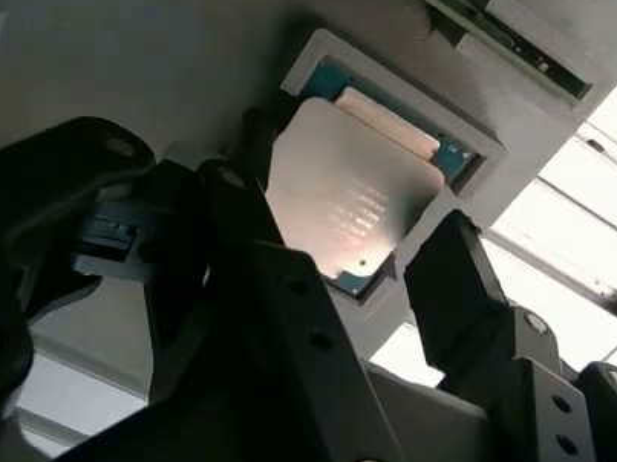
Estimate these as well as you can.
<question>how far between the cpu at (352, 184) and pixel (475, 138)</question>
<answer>They're about 1.3 in apart.</answer>
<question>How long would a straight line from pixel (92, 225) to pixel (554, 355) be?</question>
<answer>Best guess: 3.3 in.</answer>
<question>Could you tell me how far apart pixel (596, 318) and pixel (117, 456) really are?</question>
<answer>Approximately 7.1 in.</answer>
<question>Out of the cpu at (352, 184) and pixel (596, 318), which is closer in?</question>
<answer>Pretty sure it's the cpu at (352, 184).</answer>
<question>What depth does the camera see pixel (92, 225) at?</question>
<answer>It's roughly 3.9 in from the lens.</answer>
